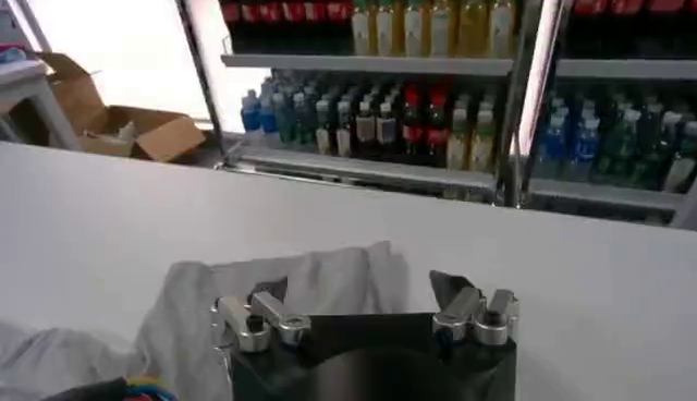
Operator: what's the real distance the point at (x=585, y=310) to the point at (x=407, y=201)
I need it in metres. Roughly is fine.
Robot: 0.16 meters.
Operator: What is the distance between the camera and the point at (x=553, y=289) in metres? Roughly is fine.
Robot: 0.24 meters.
Operator: So how far away from us is the point at (x=114, y=215) in this picture in metres? Roughly is fine.
Robot: 0.35 meters.
Operator: Roughly how much farther back than the point at (x=554, y=357) is the point at (x=407, y=201) in metres? Roughly is fine.
Robot: 0.13 meters.
Operator: Given 0.1 meters, is the point at (x=585, y=310) nearer the camera than that?
Robot: No.
Operator: For this photo, is the point at (x=125, y=351) or the point at (x=319, y=25) closer to the camera?
Robot: The point at (x=125, y=351).
